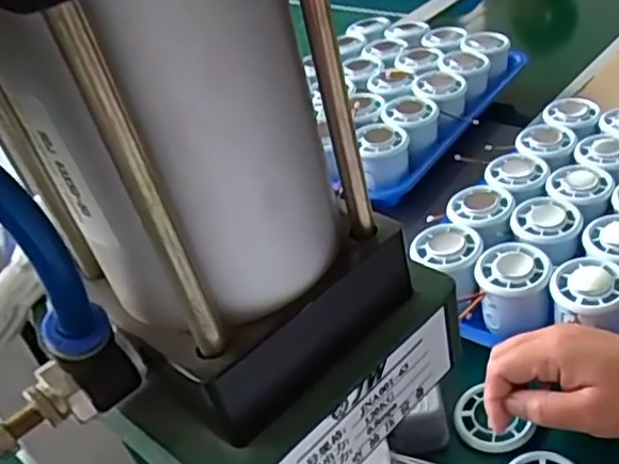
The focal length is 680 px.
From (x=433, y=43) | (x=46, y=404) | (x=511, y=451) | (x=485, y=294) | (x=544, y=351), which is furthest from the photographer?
(x=433, y=43)

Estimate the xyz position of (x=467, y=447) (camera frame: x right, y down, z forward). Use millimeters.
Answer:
(107, 147, 444)

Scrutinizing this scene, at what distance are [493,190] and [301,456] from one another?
44.0 centimetres

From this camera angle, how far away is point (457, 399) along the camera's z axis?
1.539ft

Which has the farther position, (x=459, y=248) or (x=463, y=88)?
(x=463, y=88)

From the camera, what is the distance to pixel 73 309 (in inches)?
6.69

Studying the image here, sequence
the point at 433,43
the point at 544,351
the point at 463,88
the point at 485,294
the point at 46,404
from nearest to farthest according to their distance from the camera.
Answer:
1. the point at 46,404
2. the point at 544,351
3. the point at 485,294
4. the point at 463,88
5. the point at 433,43

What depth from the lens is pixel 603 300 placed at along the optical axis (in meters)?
0.452

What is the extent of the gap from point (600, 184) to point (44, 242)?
51.2 cm

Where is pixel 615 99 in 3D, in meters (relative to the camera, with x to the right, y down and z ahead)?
(0.406, -0.178, 0.854)

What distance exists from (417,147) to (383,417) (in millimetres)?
517

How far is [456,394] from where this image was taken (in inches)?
18.54

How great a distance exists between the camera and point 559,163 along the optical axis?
60.4cm

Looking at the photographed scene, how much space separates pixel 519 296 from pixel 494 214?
0.325 ft

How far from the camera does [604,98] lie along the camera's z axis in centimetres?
86.0

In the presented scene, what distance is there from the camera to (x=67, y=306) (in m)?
0.169

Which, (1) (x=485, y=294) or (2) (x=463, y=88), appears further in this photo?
(2) (x=463, y=88)

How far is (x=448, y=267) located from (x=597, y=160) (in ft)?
0.645

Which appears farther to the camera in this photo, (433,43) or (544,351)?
(433,43)

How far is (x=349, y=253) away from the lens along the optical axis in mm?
200

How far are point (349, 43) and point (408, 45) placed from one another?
74mm

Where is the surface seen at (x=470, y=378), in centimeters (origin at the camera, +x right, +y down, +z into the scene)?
(11.6, 10.6, 47.4)

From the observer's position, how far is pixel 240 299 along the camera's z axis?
180 mm
